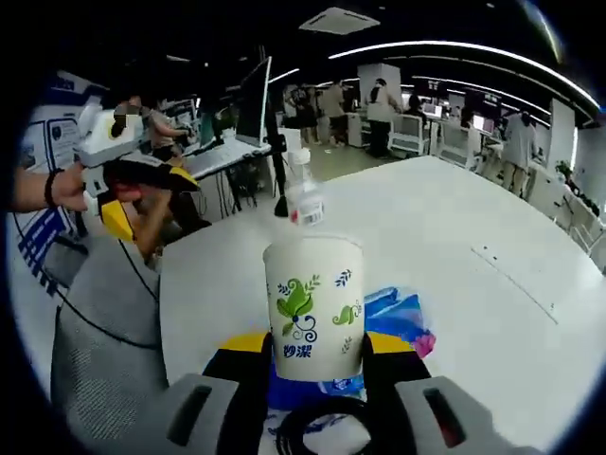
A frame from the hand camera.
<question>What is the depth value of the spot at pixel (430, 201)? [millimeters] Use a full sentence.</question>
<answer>From where the picture was taken, the spot at pixel (430, 201) is about 463 millimeters away.</answer>
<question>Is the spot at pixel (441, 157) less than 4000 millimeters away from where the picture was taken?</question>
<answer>yes</answer>
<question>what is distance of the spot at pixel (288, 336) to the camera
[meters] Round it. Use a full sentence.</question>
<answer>Relative to the camera, the spot at pixel (288, 336) sits at a depth of 0.09 meters.</answer>
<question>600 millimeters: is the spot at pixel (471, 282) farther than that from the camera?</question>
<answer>no</answer>
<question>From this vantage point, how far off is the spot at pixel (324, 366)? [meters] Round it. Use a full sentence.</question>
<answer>The distance between the lens and the spot at pixel (324, 366) is 0.08 meters.</answer>
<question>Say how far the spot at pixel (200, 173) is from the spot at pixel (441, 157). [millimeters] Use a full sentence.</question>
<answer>The real-world distance between the spot at pixel (200, 173) and the spot at pixel (441, 157) is approximately 2730 millimeters.</answer>
